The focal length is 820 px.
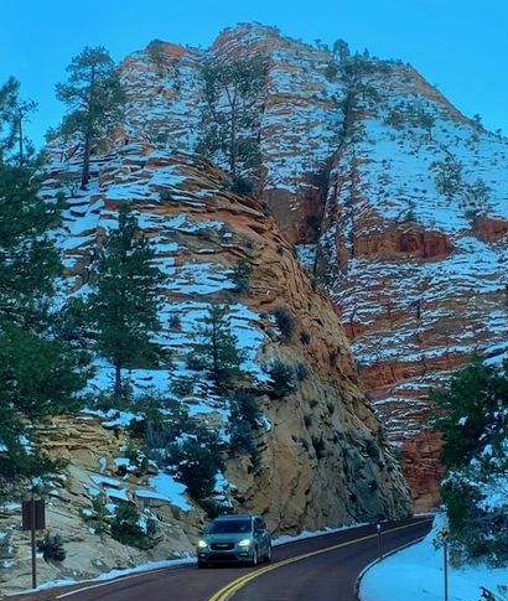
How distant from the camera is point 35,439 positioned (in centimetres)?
1845

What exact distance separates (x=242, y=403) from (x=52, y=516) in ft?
51.8

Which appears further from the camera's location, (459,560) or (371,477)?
(371,477)

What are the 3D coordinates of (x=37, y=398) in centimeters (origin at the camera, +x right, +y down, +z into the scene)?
(-439, 198, 1681)

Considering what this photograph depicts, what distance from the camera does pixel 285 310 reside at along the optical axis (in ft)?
160

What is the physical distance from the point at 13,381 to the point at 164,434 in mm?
17306

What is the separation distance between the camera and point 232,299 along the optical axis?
4677 centimetres

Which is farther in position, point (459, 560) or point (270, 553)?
point (270, 553)

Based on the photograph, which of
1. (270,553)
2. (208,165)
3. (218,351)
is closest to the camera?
(270,553)

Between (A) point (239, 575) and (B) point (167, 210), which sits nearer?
(A) point (239, 575)

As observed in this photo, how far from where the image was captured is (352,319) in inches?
2970

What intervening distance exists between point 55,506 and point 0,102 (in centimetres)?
1258

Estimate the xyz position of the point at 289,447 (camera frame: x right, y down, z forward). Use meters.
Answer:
(1.71, 7.12, 40.16)

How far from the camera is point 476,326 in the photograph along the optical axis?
231 feet

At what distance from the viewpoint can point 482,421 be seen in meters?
14.6

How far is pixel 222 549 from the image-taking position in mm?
24933

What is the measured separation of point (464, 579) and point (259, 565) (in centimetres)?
726

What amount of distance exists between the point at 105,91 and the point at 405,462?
3860 cm

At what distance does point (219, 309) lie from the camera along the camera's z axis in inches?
1560

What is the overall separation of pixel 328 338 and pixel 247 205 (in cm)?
1071

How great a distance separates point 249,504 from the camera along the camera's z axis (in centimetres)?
3560

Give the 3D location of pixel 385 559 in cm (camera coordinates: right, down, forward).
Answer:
(403, 789, 2550)

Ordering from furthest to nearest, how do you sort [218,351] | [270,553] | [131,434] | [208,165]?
[208,165]
[218,351]
[131,434]
[270,553]
